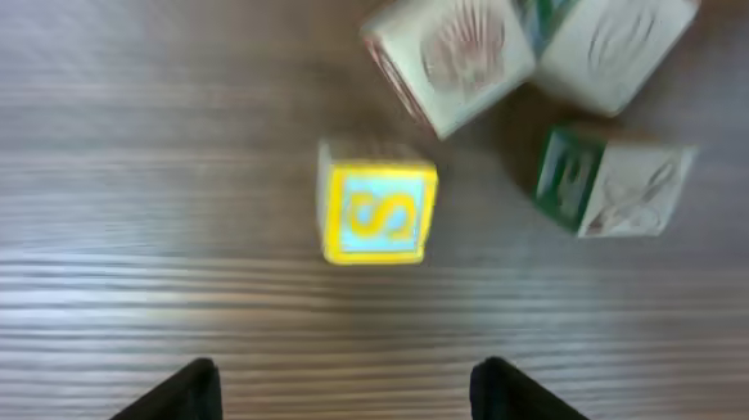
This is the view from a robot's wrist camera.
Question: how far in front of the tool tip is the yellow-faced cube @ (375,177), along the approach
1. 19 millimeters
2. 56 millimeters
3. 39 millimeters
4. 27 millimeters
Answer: 3. 39 millimeters

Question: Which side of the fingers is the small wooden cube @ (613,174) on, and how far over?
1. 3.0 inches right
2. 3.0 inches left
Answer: 1. 3.0 inches right

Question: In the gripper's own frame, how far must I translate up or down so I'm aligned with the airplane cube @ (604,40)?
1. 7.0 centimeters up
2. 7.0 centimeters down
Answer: 1. 7.0 centimeters up

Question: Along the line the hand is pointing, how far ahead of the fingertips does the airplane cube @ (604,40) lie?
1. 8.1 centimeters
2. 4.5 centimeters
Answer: 2. 4.5 centimeters

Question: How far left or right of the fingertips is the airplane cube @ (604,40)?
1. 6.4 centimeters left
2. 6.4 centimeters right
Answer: 2. 6.4 centimeters right

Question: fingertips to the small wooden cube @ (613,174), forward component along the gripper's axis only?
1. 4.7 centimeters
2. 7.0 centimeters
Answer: 1. 4.7 centimeters

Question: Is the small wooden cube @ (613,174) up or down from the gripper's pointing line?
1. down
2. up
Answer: 2. up

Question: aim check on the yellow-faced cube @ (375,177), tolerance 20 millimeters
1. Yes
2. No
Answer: 2. No

